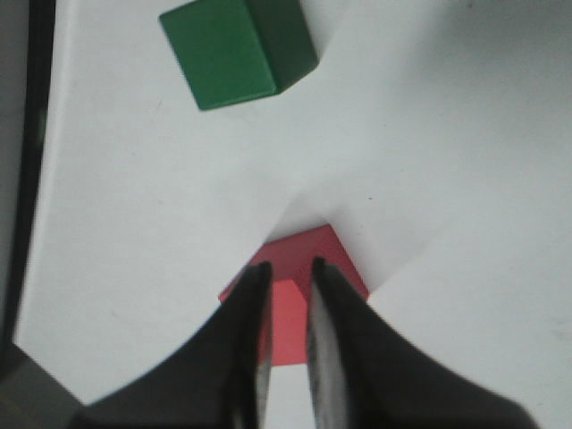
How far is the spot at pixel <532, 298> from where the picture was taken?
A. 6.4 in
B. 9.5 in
B
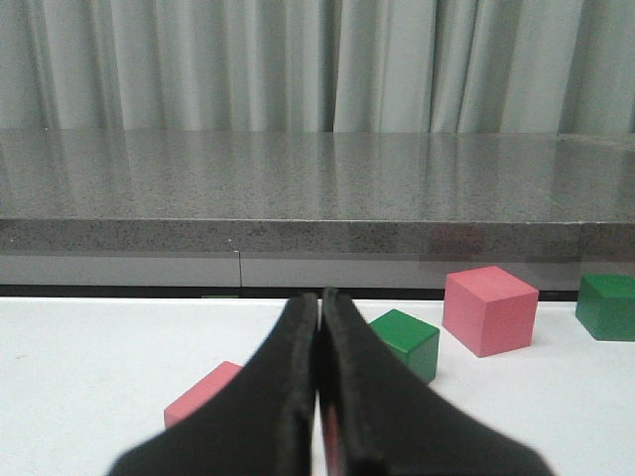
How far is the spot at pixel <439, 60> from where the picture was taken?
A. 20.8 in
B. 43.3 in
B
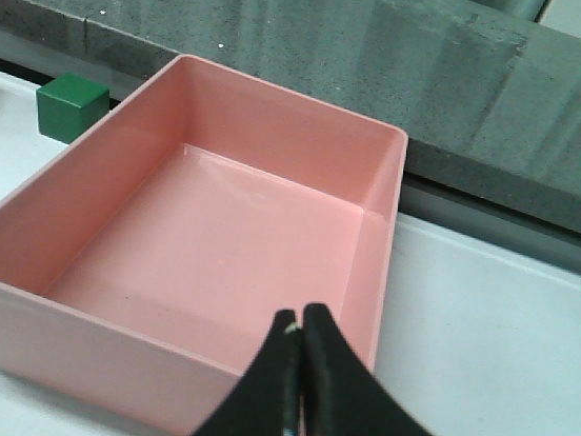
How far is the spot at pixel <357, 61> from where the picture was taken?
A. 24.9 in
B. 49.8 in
A
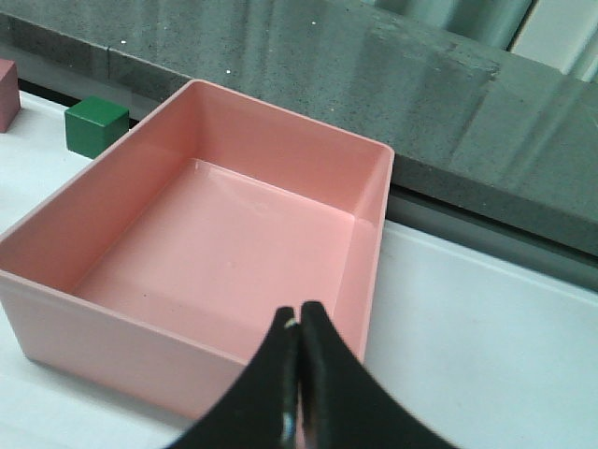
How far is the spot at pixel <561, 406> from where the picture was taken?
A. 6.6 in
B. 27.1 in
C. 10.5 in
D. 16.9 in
D
